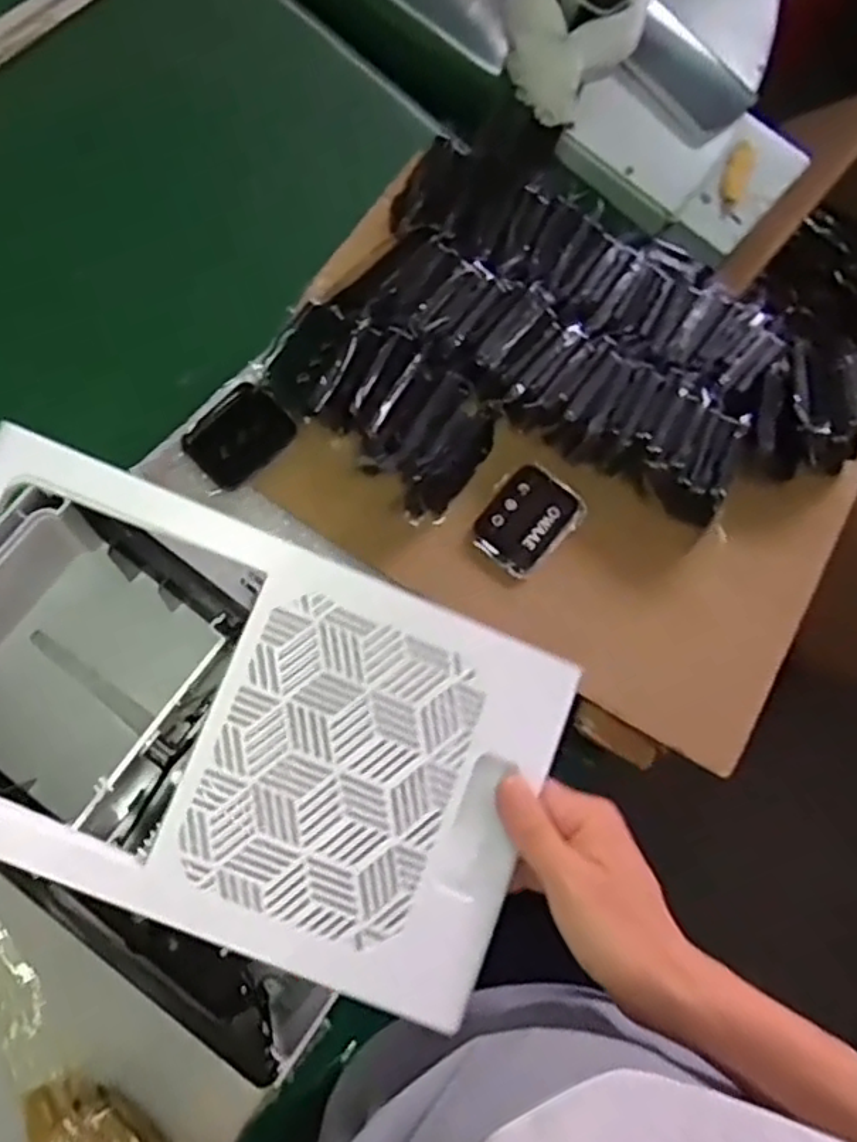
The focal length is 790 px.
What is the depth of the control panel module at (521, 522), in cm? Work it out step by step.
Edge pixels: (559, 480), (492, 562)
True size: about 8.9 cm
Size in the image = sqrt((559 - 492)^2 + (562 - 480)^2) = 106 px
Distance from the camera = focal length * true size / size in the image = 790 * 8.9 / 106 = 66.3 cm
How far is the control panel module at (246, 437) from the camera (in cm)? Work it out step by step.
Edge pixels: (201, 471), (276, 400)
True size: about 8.6 cm
Size in the image = sqrt((276 - 201)^2 + (471 - 400)^2) = 103 px
Distance from the camera = focal length * true size / size in the image = 790 * 8.6 / 103 = 66.0 cm
